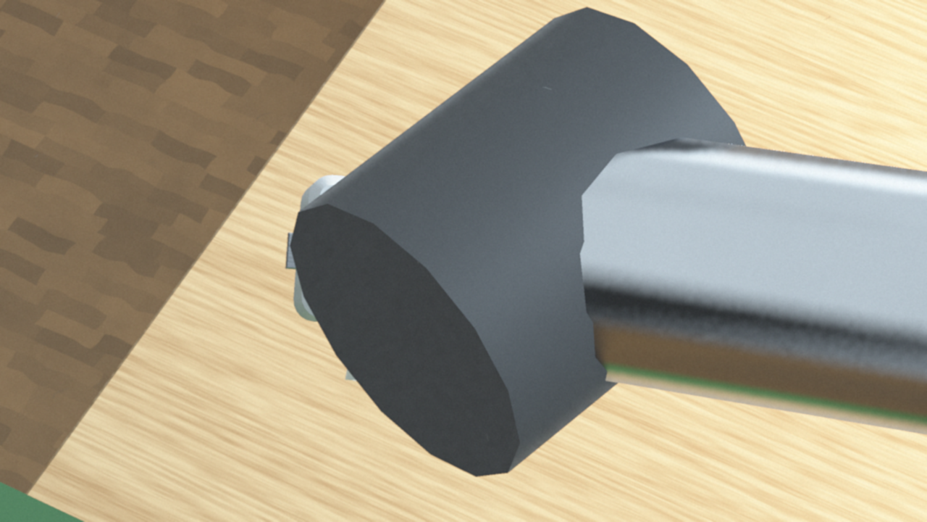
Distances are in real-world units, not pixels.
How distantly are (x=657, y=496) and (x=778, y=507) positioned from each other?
5.9 cm

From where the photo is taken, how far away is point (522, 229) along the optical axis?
1.233 metres

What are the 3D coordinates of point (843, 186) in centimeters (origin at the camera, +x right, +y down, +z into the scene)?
(11.5, -2.3, 121.7)

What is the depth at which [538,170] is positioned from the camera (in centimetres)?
124.2

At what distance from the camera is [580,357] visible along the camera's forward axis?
49.05 inches

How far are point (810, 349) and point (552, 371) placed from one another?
0.083 m

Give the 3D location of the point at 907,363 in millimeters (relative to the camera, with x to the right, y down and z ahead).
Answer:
(132, 31, 1195)

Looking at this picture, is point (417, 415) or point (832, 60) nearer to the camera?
point (417, 415)

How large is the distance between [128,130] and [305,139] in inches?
37.14

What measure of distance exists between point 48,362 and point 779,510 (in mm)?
1043

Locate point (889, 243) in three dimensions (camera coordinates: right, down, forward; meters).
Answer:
(0.127, -0.005, 1.198)

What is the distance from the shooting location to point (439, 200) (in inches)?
48.62

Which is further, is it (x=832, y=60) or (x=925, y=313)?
(x=832, y=60)

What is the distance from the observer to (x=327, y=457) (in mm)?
1947

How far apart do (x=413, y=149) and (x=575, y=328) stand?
7.7 cm

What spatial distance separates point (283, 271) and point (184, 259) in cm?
91.2

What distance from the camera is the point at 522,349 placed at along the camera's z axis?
1.229 metres

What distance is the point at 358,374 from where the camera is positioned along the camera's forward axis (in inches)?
51.53

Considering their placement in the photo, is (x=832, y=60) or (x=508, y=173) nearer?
(x=508, y=173)

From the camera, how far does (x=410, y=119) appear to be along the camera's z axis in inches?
81.53

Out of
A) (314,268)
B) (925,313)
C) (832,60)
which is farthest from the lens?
(832,60)

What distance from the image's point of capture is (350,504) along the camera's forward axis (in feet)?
6.333

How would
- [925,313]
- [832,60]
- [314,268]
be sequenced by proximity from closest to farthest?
[925,313], [314,268], [832,60]
